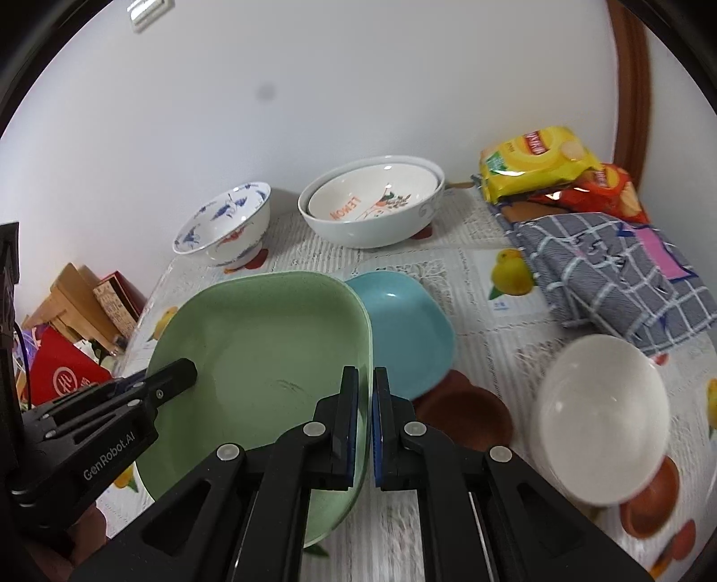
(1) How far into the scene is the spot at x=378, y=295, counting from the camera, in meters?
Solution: Approximately 0.285 meters
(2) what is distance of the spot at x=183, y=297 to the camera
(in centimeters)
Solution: Approximately 39.0 centimeters
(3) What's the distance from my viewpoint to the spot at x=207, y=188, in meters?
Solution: Approximately 0.432 meters
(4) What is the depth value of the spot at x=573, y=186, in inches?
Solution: Approximately 11.2 inches
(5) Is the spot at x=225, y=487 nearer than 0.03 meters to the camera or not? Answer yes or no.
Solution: No
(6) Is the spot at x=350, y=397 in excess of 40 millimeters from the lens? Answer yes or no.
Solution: Yes
